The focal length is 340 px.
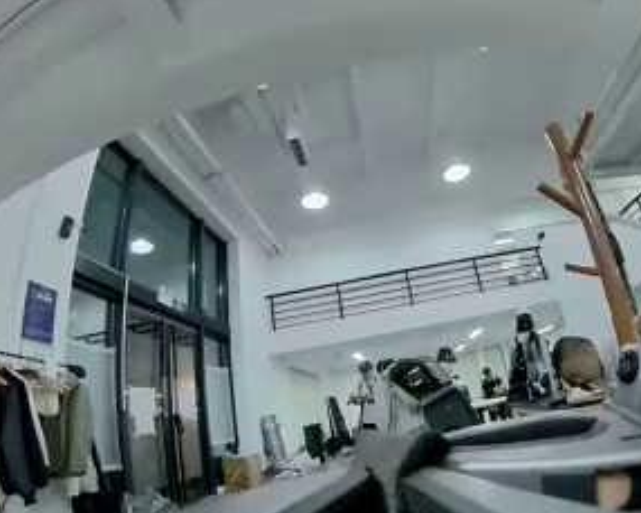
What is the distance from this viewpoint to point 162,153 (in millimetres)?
5758

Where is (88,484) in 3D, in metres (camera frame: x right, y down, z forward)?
(-2.068, 1.823, 2.259)

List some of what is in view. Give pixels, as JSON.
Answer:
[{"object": "wooden coat rack", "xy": [604, 256]}]

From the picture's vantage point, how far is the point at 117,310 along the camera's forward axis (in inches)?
177.59

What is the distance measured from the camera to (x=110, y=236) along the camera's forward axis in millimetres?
4907

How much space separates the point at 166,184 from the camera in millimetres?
6361

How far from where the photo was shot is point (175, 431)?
4.959m

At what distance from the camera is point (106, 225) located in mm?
4856

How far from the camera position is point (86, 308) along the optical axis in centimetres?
405.1

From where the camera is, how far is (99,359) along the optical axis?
12.984 feet

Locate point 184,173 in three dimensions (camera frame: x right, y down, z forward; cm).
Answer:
(-256.0, -159.0, 637.7)
